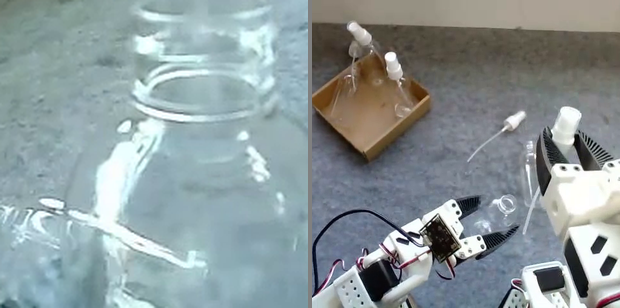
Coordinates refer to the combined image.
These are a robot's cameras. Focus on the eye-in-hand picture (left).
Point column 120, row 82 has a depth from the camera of 414 mm.
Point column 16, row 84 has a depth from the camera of 424 mm.
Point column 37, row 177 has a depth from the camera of 347 mm.
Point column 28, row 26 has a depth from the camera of 486 mm.
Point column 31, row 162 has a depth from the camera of 358 mm.
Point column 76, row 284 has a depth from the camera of 116 mm.
